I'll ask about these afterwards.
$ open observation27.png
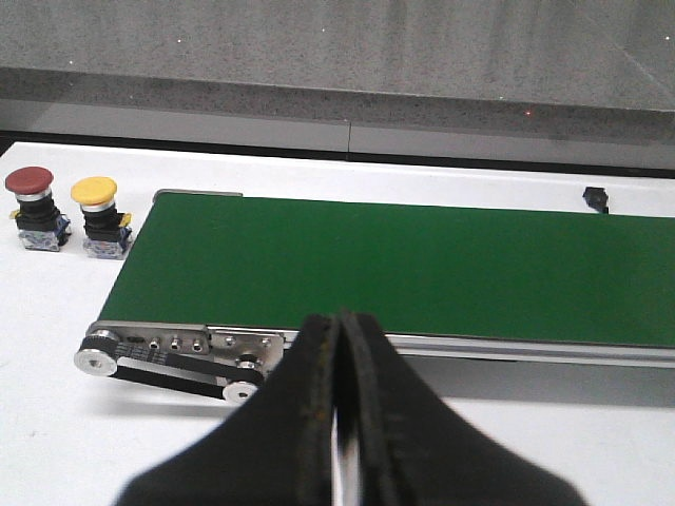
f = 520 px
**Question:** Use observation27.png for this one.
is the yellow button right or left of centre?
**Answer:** left

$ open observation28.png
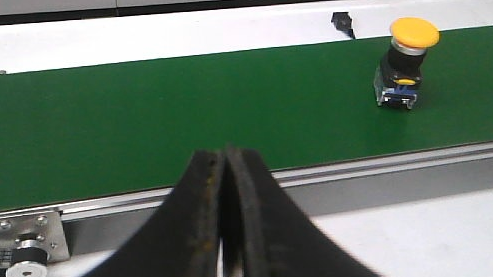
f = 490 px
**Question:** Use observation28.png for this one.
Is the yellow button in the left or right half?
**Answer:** right

